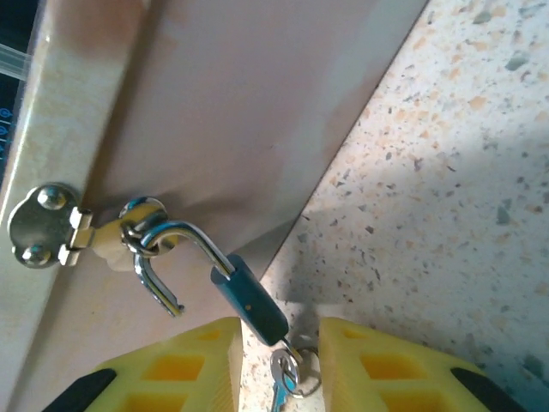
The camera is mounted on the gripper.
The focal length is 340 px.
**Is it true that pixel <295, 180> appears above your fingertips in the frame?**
yes

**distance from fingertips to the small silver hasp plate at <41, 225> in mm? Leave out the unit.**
65

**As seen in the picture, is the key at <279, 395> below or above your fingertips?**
below

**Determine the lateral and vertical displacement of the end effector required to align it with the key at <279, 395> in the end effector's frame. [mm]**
left 0, then down 35

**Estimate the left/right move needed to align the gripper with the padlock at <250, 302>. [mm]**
left 9

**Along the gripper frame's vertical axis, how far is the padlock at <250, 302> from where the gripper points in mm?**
up 4

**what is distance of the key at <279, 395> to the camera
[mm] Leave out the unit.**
114

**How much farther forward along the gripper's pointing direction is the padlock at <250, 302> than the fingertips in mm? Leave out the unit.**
8

